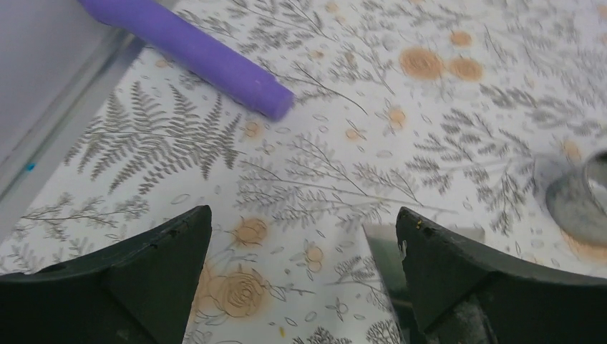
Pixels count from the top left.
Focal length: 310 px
Relative to the camera, pixel 18,90 sits at a depth of 25.4 cm.
The distance between the camera and pixel 555,51 comes out to 28.8 cm.
The photo places pixel 293,202 at a depth of 21.5 cm.
Measured from the camera, the farther of pixel 429,19 and pixel 384,97 is pixel 429,19.
Of the two, pixel 295,269 and pixel 245,77, the one nearest the camera is pixel 295,269.
As the crow flies, pixel 384,97 to pixel 18,90 is 30.7 cm.
Pixel 555,51 and pixel 293,202 are 28.9 cm apart.
